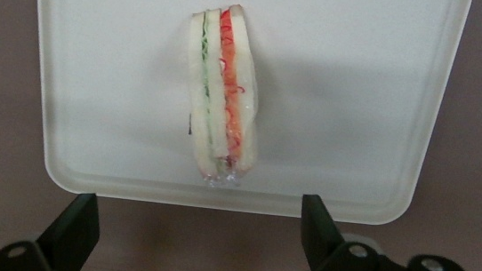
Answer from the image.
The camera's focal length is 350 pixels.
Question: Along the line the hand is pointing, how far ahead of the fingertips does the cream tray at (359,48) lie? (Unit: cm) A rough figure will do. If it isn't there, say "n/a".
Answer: 17

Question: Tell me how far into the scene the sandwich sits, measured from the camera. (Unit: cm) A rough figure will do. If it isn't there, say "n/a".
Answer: 27

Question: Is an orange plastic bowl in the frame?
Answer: No.

